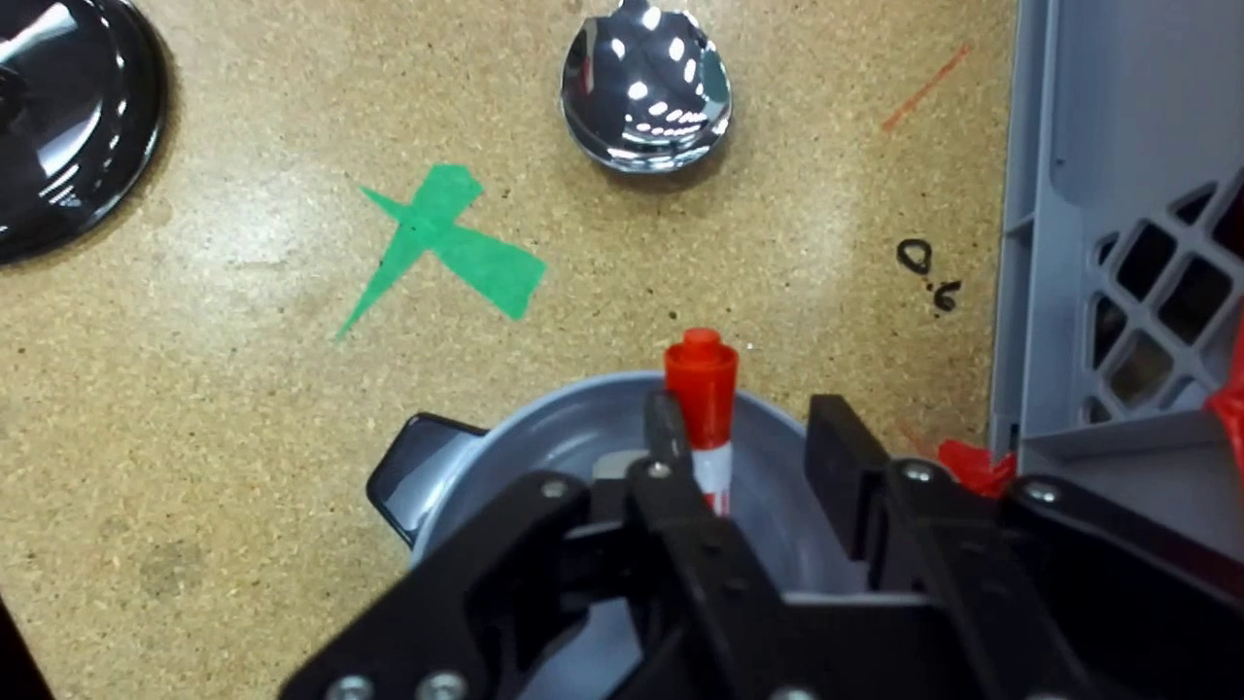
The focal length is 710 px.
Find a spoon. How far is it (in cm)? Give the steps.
Pixel: (645, 86)
Opposite edges: (562, 86), (729, 86)
Size in pixels = 729 - 562 = 167 px
Physical size ≈ 5.6 cm
Depth = focal length · physical size / size in pixels = 710 · 5.6 / 167 = 23.8 cm
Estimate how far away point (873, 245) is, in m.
0.26
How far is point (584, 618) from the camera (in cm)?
12.3
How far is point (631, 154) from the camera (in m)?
0.23
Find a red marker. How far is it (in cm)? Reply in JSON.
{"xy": [702, 361], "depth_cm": 16.3}
